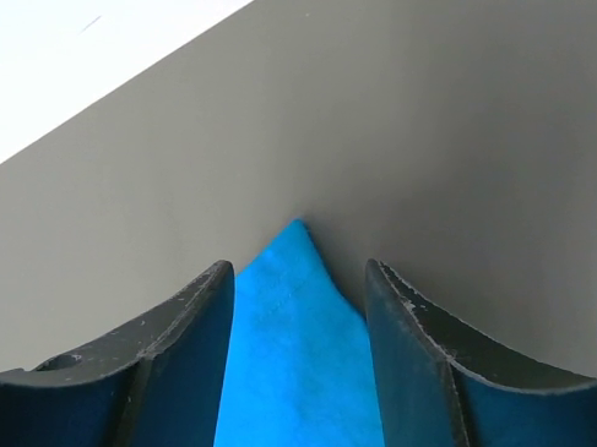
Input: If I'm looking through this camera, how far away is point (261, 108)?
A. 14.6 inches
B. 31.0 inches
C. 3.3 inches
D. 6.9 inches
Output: D.
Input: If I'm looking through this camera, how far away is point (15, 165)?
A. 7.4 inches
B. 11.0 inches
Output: B.
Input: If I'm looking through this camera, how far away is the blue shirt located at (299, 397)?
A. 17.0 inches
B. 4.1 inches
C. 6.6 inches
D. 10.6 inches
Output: C.
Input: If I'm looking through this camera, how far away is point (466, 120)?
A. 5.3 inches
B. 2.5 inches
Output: A.
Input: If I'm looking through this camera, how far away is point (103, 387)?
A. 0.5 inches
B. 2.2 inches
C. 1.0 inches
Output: B.
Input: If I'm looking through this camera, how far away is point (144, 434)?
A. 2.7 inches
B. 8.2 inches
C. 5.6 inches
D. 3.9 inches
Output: A.
